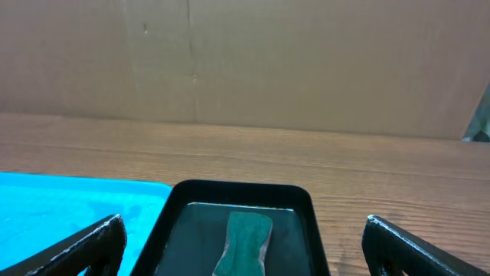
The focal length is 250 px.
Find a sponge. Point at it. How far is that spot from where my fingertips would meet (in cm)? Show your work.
Where the fingertips would meet: pixel (242, 228), depth ≈ 9.5 cm
Sponge: pixel (245, 241), depth ≈ 27.4 cm
Forward = object depth − fingertip depth = 27.4 − 9.5 = 17.9 cm
Right of the fingertips ≈ 0.3 cm
Down from the fingertips ≈ 8.1 cm
Distance = √(forward² + right² + down²) = √(17.9² + 0.3² + 8.1²) = 19.6 cm
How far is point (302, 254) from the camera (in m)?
0.293
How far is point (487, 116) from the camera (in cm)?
58.4
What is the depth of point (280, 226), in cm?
33.2
